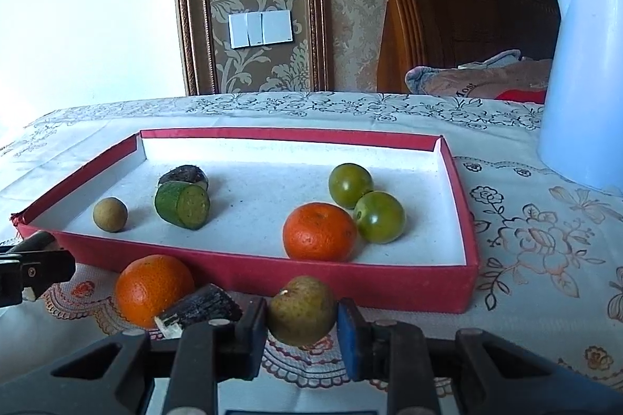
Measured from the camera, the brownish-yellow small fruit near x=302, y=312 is 13.0 centimetres away.
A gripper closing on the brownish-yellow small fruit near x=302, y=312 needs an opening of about 2.6 centimetres.
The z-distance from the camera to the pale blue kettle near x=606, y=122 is 29.0 centimetres.
